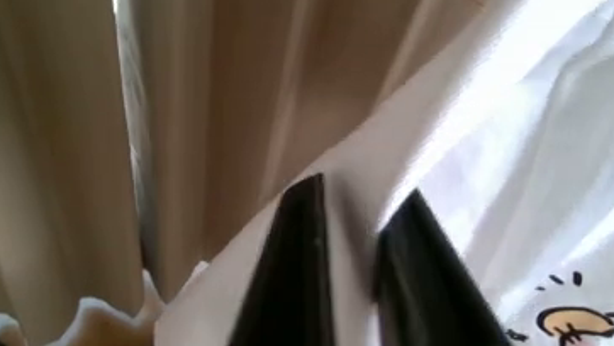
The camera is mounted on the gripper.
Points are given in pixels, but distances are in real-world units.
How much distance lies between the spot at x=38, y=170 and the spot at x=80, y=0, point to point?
29.7 centimetres
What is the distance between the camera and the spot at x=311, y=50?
80.1 centimetres
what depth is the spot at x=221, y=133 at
89.5 centimetres
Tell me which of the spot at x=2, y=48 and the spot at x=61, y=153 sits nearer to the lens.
the spot at x=2, y=48
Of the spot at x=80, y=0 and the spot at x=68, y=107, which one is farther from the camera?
the spot at x=68, y=107
